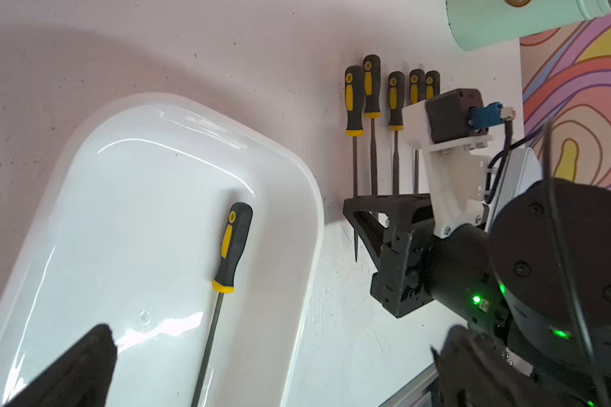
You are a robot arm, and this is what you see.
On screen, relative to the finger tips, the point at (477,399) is lower.
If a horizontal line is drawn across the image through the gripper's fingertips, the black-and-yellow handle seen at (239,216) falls above it.
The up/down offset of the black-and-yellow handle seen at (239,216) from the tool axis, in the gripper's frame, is 6.2 centimetres down.
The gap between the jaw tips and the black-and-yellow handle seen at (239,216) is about 15.6 centimetres.
